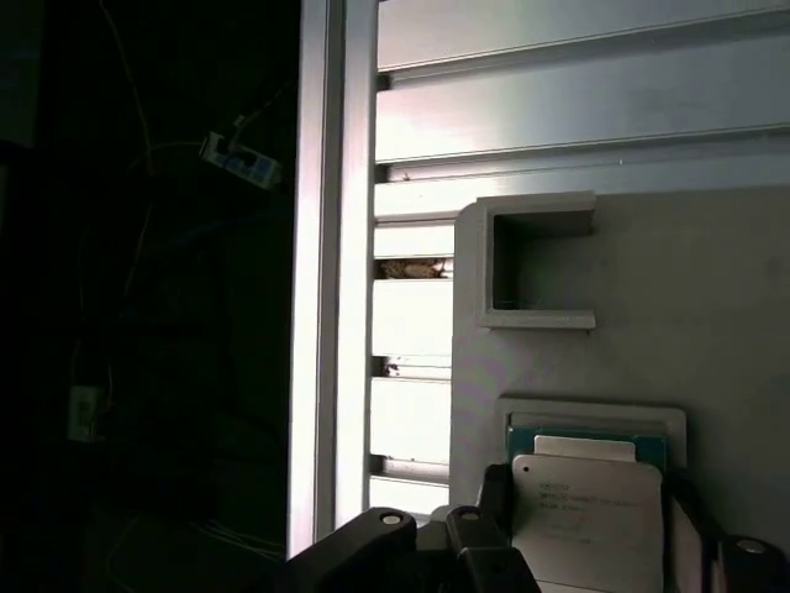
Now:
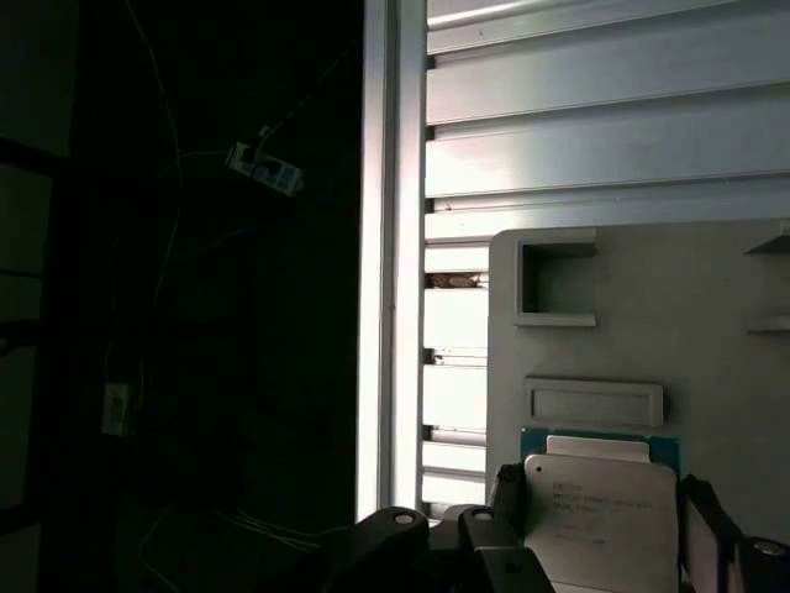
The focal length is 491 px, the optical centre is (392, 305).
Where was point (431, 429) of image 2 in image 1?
[383, 459]
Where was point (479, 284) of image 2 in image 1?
[444, 274]
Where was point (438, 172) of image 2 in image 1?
[393, 131]
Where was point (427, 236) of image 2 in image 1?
[377, 212]
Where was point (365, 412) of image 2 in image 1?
[299, 437]
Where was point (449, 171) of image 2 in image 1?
[407, 129]
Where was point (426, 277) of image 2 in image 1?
[376, 265]
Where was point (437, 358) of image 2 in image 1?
[391, 369]
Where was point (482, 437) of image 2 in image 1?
[444, 471]
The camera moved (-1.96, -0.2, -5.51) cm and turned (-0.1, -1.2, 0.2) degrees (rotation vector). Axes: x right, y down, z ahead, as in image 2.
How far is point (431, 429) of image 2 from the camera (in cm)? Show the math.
In image 1: (383, 459)
Lens distortion: small
Corrected for the turn = (383, 459) rotated by (0.1, 1.2, -0.2) degrees = (394, 458)
Shift in x = 394 - 431 = -37 px
Pixels from centre = 394 - 392 = 2 px
Depth = (focal length * move right - pixels from centre * move ahead) / shift = (491 * (-1.96) - 2 * (-5.51)) / (-37) = (-962.36 - (-11.02)) / (-37) = -951.34 / (-37) = 25.7 cm
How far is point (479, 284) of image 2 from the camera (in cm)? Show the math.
In image 1: (444, 274)
Lens distortion: small
Corrected for the turn = (444, 274) rotated by (0.1, 1.2, -0.2) degrees = (454, 273)
Shift in x = 454 - 479 = -25 px
Pixels from centre = 454 - 392 = 62 px
Depth = (focal length * move right - pixels from centre * move ahead) / shift = (491 * (-1.96) - 62 * (-5.51)) / (-25) = (-962.36 - (-341.62)) / (-25) = -620.74 / (-25) = 24.8 cm
